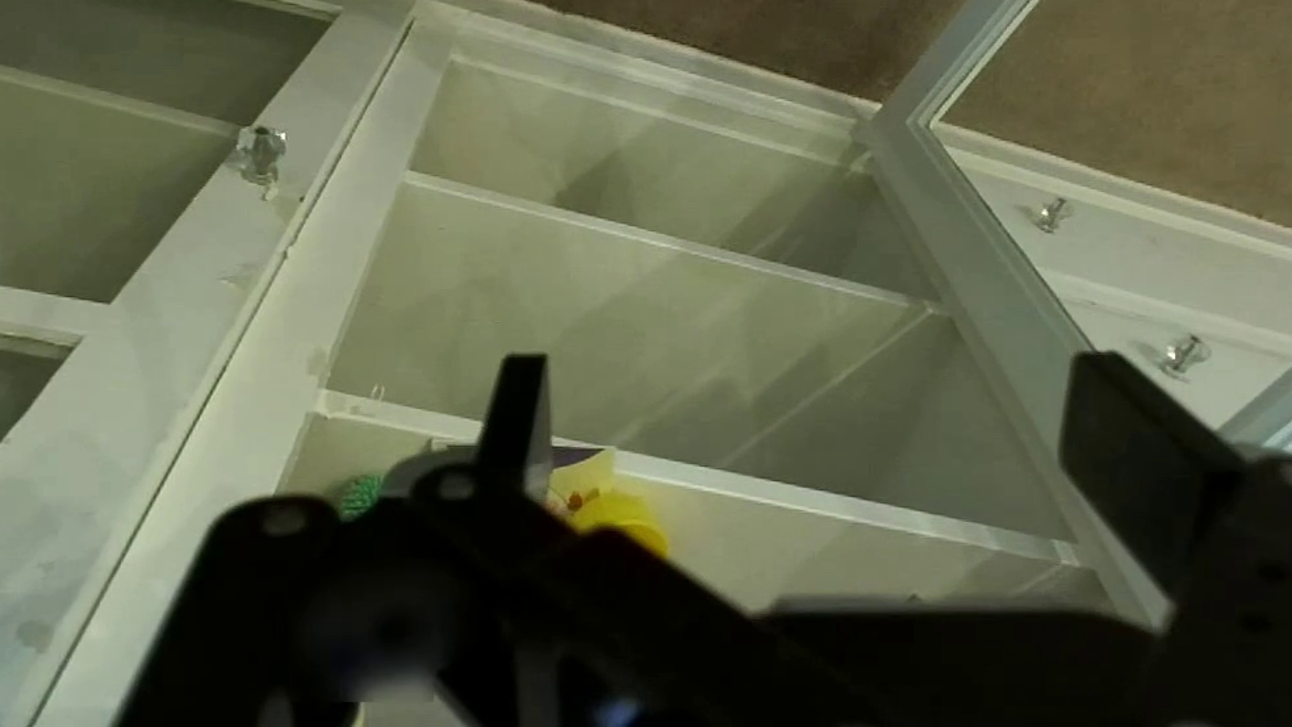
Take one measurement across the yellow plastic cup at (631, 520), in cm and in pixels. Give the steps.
Real span ≈ 5.3 cm
Endpoints: (583, 505), (663, 531)
Span in the image = √((663 - 583)² + (531 - 505)²) = 84 px
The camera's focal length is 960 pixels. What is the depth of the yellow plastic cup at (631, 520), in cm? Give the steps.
Distance = focal length · real span / span in the image = 960 · 5.3 / 84 = 60.6 cm
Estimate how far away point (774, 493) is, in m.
0.576
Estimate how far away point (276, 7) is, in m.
0.918
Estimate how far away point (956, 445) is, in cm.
86.6
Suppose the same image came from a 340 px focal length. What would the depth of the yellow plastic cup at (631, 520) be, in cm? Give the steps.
Distance = focal length · real span / span in the image = 340 · 5.3 / 84 = 21.5 cm
